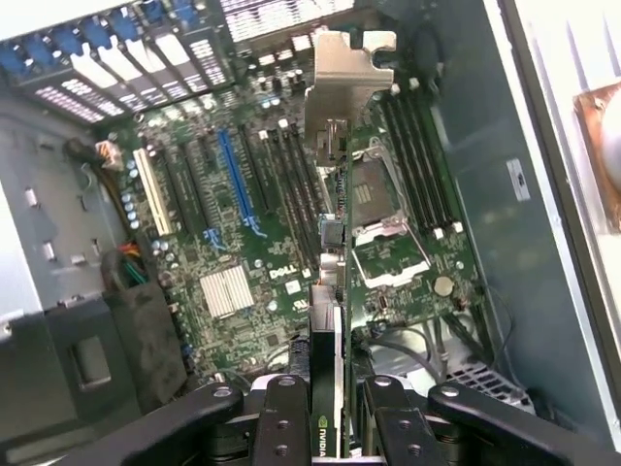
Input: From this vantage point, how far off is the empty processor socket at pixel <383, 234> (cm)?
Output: About 37.4 cm.
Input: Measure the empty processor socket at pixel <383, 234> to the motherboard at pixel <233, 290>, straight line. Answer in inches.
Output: About 6.2 in.
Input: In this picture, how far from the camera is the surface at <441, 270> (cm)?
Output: About 38.9 cm.
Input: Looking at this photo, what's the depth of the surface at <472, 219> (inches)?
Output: About 14.7 in.
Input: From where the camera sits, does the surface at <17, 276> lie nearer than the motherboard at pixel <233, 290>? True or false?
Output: True.
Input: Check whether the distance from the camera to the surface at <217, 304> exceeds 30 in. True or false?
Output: False.
